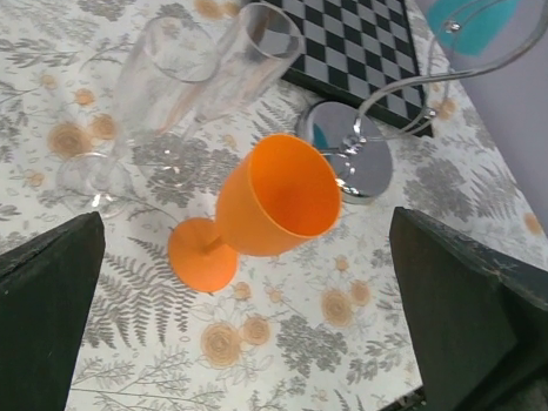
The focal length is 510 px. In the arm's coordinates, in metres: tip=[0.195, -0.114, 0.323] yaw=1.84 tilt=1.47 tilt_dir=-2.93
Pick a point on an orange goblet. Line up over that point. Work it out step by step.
Orange goblet: at (279, 197)
Going straight down, the gripper lands at: (46, 379)
Offset right in the picture ~ 0.138 m
Offset up in the picture ~ 0.138 m
Picture right, in the arm's axes = (cos(yaw), sin(yaw)) = (cos(1.84), sin(1.84)) = (-0.266, 0.964)
Picture up, in the arm's axes = (-sin(yaw), cos(yaw)) = (-0.964, -0.266)
Move = offset right * picture right + offset up * picture up = 0.138 * (-0.266, 0.964) + 0.138 * (-0.964, -0.266) = (-0.170, 0.096) m
New position = tip + move = (0.195, -0.114) + (-0.170, 0.096) = (0.025, -0.018) m
Length of the move = sqrt((-0.170)**2 + 0.096**2) = 0.195 m
Lined up before moving (within 0.02 m)? 0.195 >= 0.02, so no
